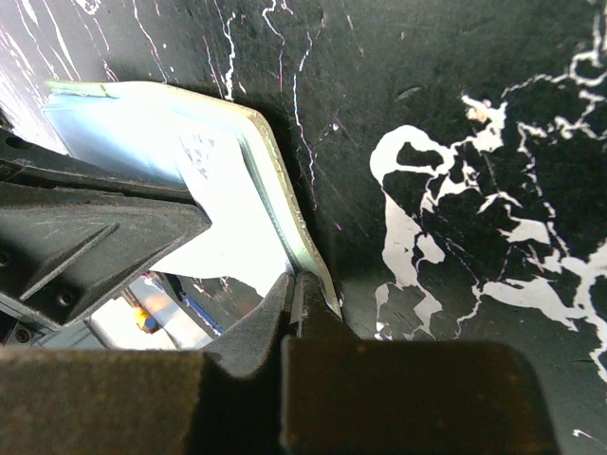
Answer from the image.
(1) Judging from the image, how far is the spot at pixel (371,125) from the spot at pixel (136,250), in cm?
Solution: 12.8cm
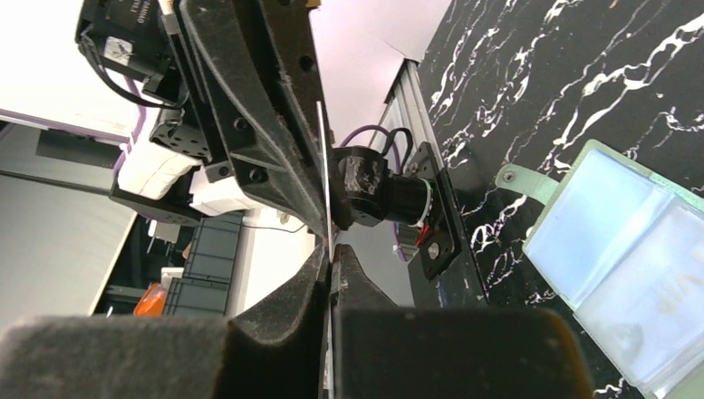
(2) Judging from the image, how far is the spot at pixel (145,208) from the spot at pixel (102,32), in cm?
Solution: 32.0cm
